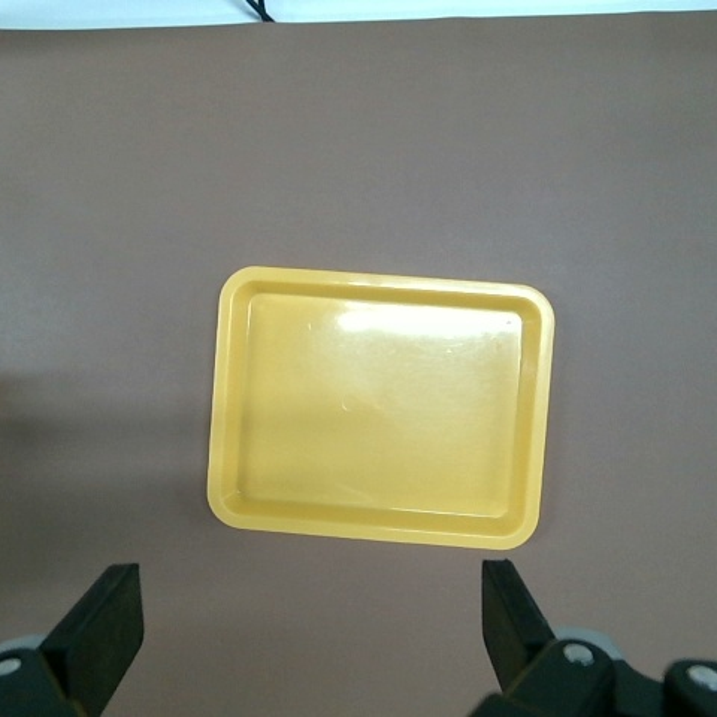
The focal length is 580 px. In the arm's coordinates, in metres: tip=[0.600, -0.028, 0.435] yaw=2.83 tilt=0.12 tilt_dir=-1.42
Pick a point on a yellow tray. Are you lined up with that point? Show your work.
Yellow tray: at (381, 402)
Spot straight below the gripper: (359, 416)
Error right in the image ≈ 0.023 m
Error up in the image ≈ 0.014 m
Image right, in the arm's axes = (cos(yaw), sin(yaw)) = (cos(2.83), sin(2.83)) = (-0.952, 0.307)
Image up, in the arm's axes = (-sin(yaw), cos(yaw)) = (-0.307, -0.952)
Move = error right × image right + error up × image up = 0.023 × (-0.952, 0.307) + 0.014 × (-0.307, -0.952) = (-0.026, -0.006) m
New position = tip + move = (0.600, -0.028) + (-0.026, -0.006) = (0.574, -0.034) m
Distance to move = √((-0.026)² + (-0.006)²) = 0.027 m
Lined up (within 0.02 m)? 0.027 ≥ 0.02, so no
